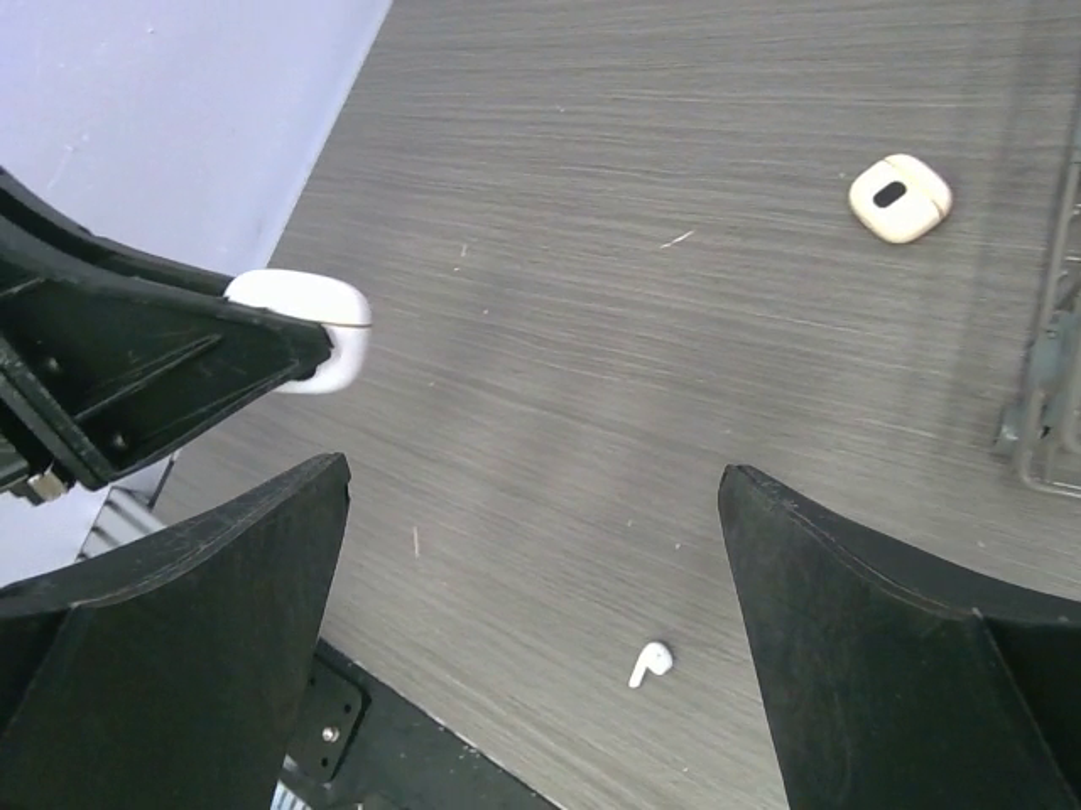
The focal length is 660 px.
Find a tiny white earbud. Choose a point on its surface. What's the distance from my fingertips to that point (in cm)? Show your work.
Where the fingertips would meet: pixel (530, 484), depth ~ 14.9 cm
Tiny white earbud: pixel (654, 658), depth ~ 38.6 cm
Forward = object depth - fingertip depth = 38.6 - 14.9 = 23.7 cm
Right of the fingertips ~ 6.8 cm
Down from the fingertips ~ 13.1 cm
Total distance = sqrt(forward**2 + right**2 + down**2) = sqrt(23.7**2 + 6.8**2 + 13.1**2) = 27.9 cm
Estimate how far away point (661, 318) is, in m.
0.456
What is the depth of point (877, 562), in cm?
8.9
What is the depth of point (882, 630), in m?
0.079
